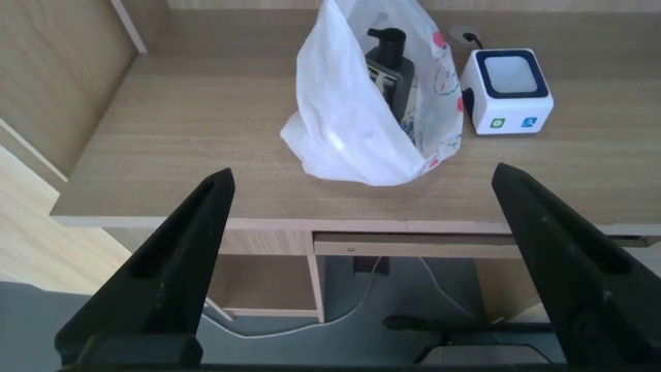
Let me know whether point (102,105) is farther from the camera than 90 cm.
no
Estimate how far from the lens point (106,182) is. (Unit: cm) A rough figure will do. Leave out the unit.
44
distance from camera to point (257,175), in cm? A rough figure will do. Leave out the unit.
45
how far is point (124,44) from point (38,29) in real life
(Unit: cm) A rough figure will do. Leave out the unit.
15
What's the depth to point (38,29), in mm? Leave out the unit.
430
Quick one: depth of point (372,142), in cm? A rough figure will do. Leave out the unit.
38
